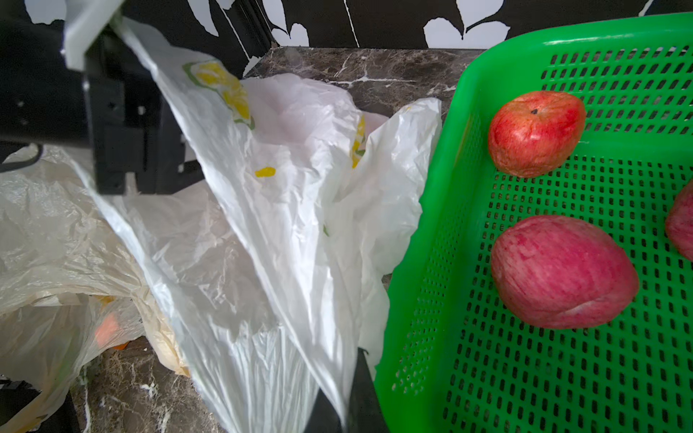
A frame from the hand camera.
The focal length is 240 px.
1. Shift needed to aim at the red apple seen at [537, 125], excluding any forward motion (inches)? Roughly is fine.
Right by 6 in and up by 3 in.
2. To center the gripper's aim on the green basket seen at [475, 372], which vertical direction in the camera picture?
Down.
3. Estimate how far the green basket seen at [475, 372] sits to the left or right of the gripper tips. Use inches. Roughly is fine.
Right by 4 in.
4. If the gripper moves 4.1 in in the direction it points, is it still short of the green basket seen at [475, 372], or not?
No.
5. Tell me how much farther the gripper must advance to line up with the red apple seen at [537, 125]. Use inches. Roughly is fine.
~6 in.
